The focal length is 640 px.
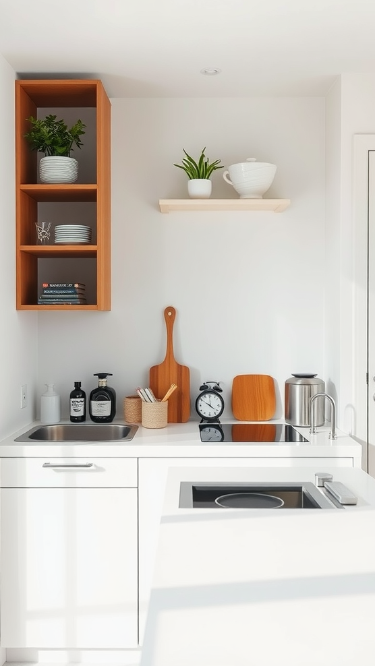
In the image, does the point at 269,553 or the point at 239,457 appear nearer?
the point at 269,553

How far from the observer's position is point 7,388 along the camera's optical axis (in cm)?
283

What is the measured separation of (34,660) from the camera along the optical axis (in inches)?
110

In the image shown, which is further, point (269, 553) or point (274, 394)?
point (274, 394)

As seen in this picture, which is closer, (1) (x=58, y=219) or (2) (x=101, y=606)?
(2) (x=101, y=606)

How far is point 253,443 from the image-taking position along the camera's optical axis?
107 inches

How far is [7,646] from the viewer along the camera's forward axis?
8.89ft

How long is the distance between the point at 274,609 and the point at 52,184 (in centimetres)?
231

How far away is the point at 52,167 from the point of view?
9.76ft

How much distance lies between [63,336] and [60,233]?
0.59 m

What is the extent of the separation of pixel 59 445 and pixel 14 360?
19.3 inches

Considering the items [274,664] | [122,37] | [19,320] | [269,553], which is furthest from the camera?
[19,320]

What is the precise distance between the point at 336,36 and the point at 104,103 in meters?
1.10

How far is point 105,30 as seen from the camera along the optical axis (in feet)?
8.15

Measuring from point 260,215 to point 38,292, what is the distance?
1.22m

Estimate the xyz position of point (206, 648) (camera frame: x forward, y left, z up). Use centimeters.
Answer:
(100, -3, -49)

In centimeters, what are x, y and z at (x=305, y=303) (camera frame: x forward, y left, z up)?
(332, -61, 15)

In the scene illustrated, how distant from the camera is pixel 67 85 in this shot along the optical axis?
9.64 feet

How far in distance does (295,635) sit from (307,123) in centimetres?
278

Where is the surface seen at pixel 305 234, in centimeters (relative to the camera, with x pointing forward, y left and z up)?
(331, -61, 51)

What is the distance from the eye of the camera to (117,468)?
2708 millimetres

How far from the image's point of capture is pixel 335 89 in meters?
3.08

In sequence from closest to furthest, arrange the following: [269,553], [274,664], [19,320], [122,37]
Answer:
[274,664]
[269,553]
[122,37]
[19,320]
